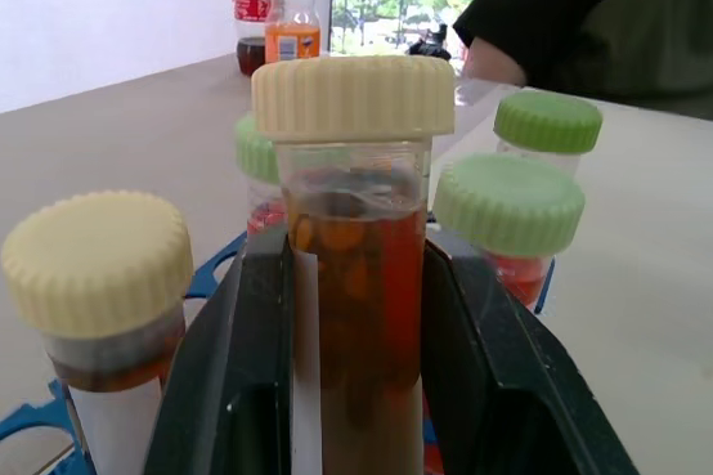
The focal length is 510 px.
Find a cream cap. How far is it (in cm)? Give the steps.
Location: (95, 264)
Endpoints: (11, 292), (188, 237)
Apparent size = sqrt((188 - 11)^2 + (292 - 237)^2) = 185 px
True size ≈ 3.3 cm
Distance = focal length * true size / apparent size = 510 * 3.3 / 185 = 9.1 cm
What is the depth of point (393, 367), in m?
0.08
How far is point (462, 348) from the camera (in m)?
0.07
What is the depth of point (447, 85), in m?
0.08
